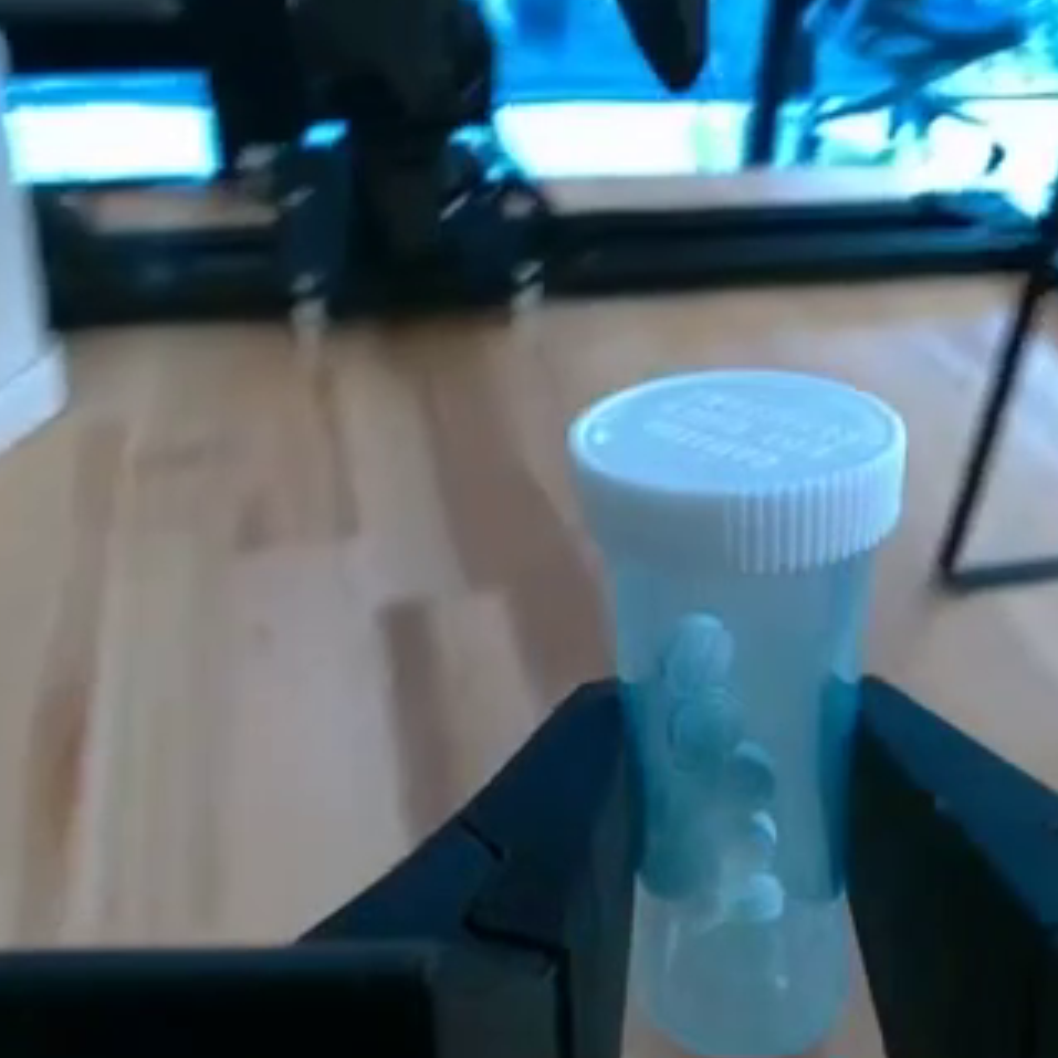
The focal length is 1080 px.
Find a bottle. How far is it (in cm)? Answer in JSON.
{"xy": [737, 465], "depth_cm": 8.5}
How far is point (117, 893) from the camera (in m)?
0.278
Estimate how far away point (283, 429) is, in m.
0.457
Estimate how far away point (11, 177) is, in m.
0.400
